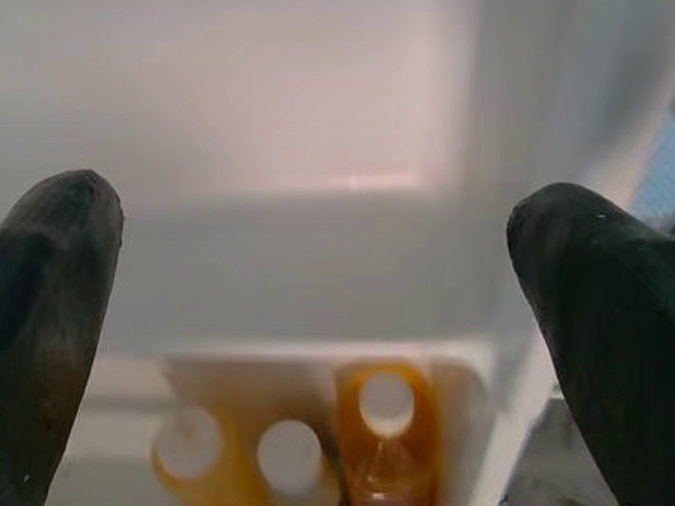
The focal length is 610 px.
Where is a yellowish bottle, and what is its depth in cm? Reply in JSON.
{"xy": [198, 458], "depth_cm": 35.7}
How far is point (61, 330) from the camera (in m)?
0.073
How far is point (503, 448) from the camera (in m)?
0.262
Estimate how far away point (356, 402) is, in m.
0.349
